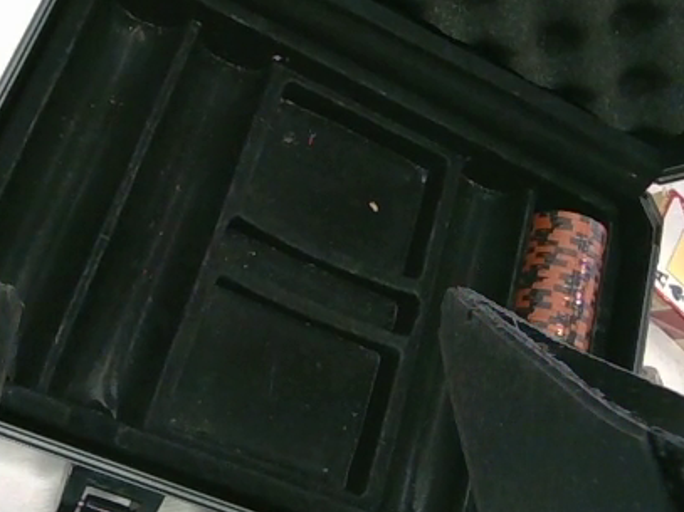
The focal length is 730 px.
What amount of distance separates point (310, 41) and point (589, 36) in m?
0.14

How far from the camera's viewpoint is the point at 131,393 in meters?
0.30

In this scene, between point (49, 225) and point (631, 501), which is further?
point (49, 225)

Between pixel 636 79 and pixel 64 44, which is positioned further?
pixel 636 79

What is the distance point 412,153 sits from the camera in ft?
1.25

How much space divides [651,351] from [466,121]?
0.18 metres

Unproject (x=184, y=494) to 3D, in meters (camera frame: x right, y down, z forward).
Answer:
(-0.058, 0.087, 0.264)

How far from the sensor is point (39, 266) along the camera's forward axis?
0.29m

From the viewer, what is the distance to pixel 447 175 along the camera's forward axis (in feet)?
1.24

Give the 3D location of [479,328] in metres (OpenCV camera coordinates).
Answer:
(0.023, 0.012, 0.127)

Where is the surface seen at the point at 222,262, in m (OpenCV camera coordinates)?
(-0.053, 0.003, 0.318)

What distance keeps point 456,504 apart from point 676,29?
0.806 ft

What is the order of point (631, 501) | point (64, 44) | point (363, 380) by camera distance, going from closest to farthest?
point (631, 501) < point (64, 44) < point (363, 380)

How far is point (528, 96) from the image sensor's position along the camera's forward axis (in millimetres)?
362

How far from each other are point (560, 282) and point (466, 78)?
109 millimetres

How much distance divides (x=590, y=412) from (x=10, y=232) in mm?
249

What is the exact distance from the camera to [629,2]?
35.1 centimetres

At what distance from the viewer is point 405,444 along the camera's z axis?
35.1cm

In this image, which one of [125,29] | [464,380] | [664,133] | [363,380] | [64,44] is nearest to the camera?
[464,380]

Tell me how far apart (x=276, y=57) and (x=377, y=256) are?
0.11 meters

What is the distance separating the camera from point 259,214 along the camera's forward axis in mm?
339

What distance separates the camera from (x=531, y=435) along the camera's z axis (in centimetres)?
10.5

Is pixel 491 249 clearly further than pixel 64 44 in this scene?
Yes
